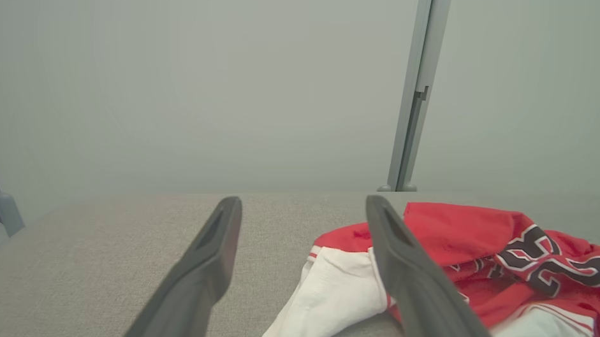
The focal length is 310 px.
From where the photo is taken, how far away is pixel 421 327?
64 mm

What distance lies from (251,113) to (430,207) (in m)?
0.510

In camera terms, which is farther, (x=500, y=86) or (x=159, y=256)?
(x=500, y=86)

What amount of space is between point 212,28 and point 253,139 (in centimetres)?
25.2

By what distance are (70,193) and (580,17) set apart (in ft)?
4.260

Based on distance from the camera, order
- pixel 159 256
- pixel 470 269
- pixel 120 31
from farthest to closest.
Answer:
pixel 120 31
pixel 159 256
pixel 470 269

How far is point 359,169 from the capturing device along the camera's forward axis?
823mm

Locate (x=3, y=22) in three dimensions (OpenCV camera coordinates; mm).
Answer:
(-583, -288, 614)

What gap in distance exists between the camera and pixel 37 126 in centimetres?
70.1

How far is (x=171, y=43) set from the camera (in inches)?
26.27

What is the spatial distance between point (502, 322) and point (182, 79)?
2.293 feet

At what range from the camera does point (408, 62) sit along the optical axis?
72.8 centimetres

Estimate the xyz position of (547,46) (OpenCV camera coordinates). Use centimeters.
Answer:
(59.6, -29.6, 73.3)

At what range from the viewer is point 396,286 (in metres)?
0.077

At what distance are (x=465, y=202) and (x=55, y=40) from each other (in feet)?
2.753

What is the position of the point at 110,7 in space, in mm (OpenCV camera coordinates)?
(-373, -318, 629)

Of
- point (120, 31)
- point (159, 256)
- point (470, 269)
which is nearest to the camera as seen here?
point (470, 269)

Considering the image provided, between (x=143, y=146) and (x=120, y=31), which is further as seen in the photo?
(x=143, y=146)

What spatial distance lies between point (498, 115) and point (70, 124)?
40.64 inches

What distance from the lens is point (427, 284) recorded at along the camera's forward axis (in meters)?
0.069

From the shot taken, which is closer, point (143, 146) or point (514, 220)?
point (514, 220)

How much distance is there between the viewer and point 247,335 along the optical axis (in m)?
0.261

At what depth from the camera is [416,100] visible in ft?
2.548
